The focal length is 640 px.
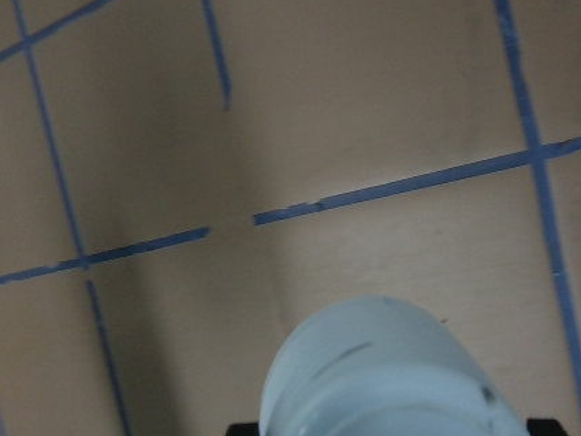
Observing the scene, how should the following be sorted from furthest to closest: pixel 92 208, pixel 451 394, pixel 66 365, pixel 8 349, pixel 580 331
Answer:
pixel 8 349 > pixel 66 365 > pixel 92 208 > pixel 580 331 > pixel 451 394

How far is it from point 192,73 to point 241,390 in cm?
29.8

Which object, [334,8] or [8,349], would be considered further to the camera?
[8,349]

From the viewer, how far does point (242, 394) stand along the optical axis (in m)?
0.61

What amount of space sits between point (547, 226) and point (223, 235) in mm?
288

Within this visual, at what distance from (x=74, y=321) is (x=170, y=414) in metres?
0.16

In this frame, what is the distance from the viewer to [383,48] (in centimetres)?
47.0

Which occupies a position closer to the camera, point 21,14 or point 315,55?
point 315,55

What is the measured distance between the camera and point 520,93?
16.57 inches

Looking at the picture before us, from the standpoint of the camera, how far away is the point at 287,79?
52.1 centimetres

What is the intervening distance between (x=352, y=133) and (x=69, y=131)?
13.01 inches

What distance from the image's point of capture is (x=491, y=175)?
0.44m

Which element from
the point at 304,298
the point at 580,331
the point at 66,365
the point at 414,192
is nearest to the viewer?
the point at 580,331

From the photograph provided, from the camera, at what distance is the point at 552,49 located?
405mm

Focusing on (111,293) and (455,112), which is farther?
(111,293)

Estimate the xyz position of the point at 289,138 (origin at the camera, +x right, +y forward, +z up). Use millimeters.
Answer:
(-1, 531, 66)

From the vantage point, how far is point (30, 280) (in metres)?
0.76

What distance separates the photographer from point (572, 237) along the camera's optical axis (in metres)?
0.42

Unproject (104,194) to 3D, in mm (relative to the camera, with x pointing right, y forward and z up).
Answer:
(-188, 667, 24)

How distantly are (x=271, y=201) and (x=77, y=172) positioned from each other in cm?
24.5

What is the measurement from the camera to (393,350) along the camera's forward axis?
0.14 metres

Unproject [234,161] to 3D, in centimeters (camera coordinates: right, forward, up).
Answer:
(-4.9, 56.6, 4.9)
